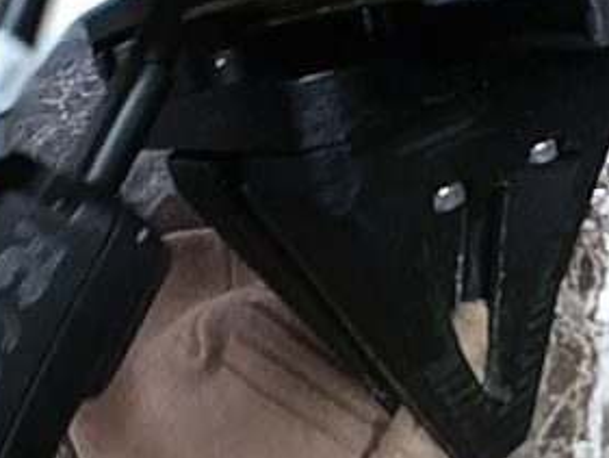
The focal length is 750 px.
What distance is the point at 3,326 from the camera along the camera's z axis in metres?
0.073

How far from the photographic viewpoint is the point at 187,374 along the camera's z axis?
0.160 m

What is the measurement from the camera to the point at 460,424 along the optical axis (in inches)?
4.92

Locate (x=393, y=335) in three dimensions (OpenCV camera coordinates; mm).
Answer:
(13, 16, 109)

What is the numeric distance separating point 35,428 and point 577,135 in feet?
0.296

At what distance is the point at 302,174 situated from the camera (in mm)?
88

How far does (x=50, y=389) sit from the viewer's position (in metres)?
0.076

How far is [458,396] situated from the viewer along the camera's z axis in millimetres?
122

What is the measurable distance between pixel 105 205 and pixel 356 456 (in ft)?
0.274

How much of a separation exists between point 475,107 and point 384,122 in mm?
16

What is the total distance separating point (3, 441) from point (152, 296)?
0.077ft

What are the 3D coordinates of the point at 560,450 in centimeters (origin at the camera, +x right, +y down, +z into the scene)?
(5.5, 4.7, 14.9)

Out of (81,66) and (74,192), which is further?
(81,66)

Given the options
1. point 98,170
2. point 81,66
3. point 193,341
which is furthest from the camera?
point 81,66

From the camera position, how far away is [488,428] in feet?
0.425

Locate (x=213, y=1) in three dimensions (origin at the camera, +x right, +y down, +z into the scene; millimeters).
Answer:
(-12, -29, 92)

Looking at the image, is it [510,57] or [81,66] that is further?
[81,66]

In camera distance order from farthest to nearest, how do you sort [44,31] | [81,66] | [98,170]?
[81,66]
[98,170]
[44,31]

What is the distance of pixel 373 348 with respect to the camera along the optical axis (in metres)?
0.113

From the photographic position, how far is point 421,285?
0.104 m

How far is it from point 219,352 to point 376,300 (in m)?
0.065

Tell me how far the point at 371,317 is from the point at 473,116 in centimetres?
3.2
